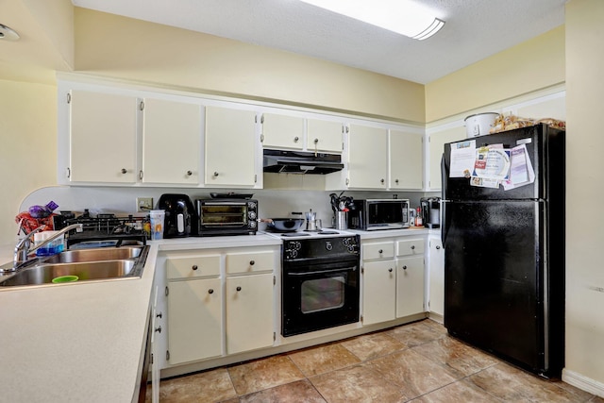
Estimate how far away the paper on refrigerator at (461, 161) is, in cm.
250.4
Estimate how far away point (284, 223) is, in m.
2.730
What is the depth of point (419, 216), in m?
3.316
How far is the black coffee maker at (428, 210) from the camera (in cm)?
326.0
